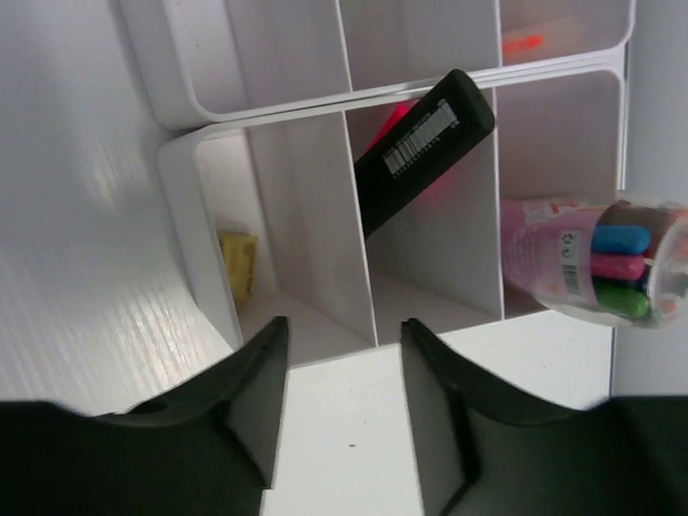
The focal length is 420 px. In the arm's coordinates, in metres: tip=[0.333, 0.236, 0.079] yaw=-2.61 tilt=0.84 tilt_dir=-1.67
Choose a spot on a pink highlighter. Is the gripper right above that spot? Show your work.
Pink highlighter: at (627, 268)
Going straight down, the gripper lands at: (256, 278)
Gap right in the image ≈ 0.069 m
Gap up in the image ≈ 0.023 m
Image right, in the arm's axes = (cos(yaw), sin(yaw)) = (cos(-2.61), sin(-2.61)) = (-0.862, -0.507)
Image up, in the arm's axes = (-sin(yaw), cos(yaw)) = (0.507, -0.862)
Move = gap right × image right + gap up × image up = 0.069 × (-0.862, -0.507) + 0.023 × (0.507, -0.862) = (-0.048, -0.055) m
New position = tip + move = (0.333, 0.236) + (-0.048, -0.055) = (0.285, 0.181) m
Length of the move = √((-0.048)² + (-0.055)²) = 0.073 m
Lined up (within 0.02 m)? 0.073 ≥ 0.02, so no
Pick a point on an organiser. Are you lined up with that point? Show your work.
Organiser: at (220, 59)
Going straight down, the gripper lands at: (256, 278)
Gap right in the image ≈ -0.008 m
Gap up in the image ≈ 0.107 m
Image right, in the arm's axes = (cos(yaw), sin(yaw)) = (cos(-2.61), sin(-2.61)) = (-0.862, -0.507)
Image up, in the arm's axes = (-sin(yaw), cos(yaw)) = (0.507, -0.862)
Move = gap right × image right + gap up × image up = -0.008 × (-0.862, -0.507) + 0.107 × (0.507, -0.862) = (0.061, -0.088) m
New position = tip + move = (0.333, 0.236) + (0.061, -0.088) = (0.394, 0.148) m
Length of the move = √(0.061² + (-0.088)²) = 0.107 m
Lined up (within 0.02 m)? 0.107 ≥ 0.02, so no
